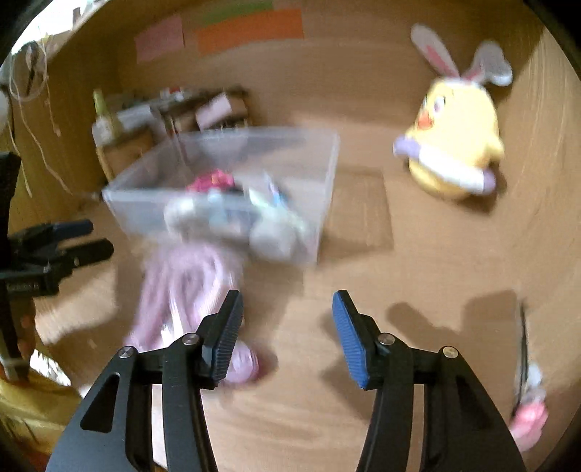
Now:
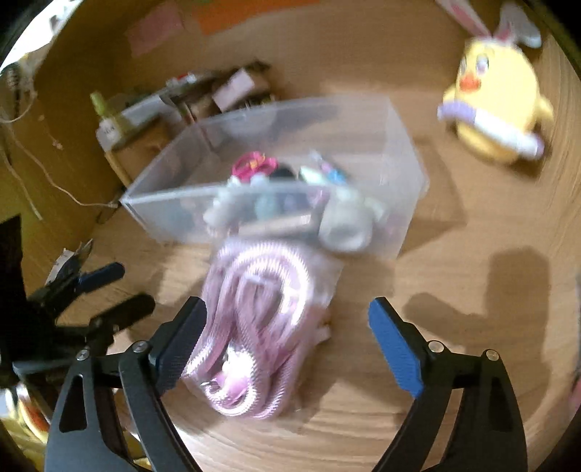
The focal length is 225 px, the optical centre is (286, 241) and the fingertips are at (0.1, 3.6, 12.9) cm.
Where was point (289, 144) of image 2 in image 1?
[252, 167]
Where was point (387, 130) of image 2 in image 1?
[329, 162]
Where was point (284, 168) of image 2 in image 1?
[239, 187]
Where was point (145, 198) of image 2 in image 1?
[122, 195]
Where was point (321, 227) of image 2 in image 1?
[251, 239]
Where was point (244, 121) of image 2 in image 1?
[217, 141]
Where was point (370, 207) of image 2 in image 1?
[295, 226]
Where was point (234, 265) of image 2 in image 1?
[172, 260]
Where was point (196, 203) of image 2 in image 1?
[163, 207]
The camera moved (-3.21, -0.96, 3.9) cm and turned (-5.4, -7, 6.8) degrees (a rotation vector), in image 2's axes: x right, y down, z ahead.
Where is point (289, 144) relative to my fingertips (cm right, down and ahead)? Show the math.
Same point in image 1: (252, 167)
Lens distortion: too large to triangulate
Depth ≈ 27.1 cm
Right of the camera ≈ 0.4 cm
Down from the camera ≈ -12.5 cm
From the fingertips = (right, down, depth) − fingertips = (0.4, -12.5, 27.1) − (0.1, 3.6, 12.9) = (0.3, -16.1, 14.2) cm
Between the fingers? no
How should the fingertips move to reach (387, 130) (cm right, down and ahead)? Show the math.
Same point in image 1: (329, 162)
Lens distortion: too large to triangulate
Depth ≈ 20.9 cm
Right of the camera ≈ 11.2 cm
Down from the camera ≈ -12.3 cm
From the fingertips = (right, down, depth) − fingertips = (11.2, -12.3, 20.9) − (0.1, 3.6, 12.9) = (11.1, -15.9, 8.0) cm
Between the fingers? no
